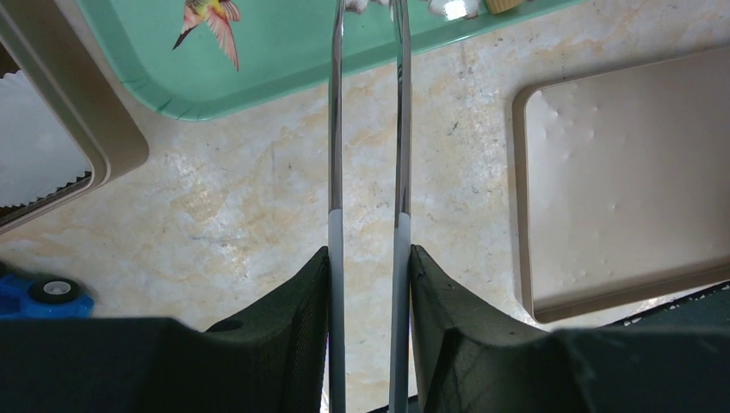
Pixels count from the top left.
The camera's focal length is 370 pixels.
Question: In 3D, how far are the fingertips from the blue toy car? A rough figure will do.
Answer: 0.25 m

Question: Measure the gap from the fingertips to the green tray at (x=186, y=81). A rough figure will do.
Answer: 0.18 m

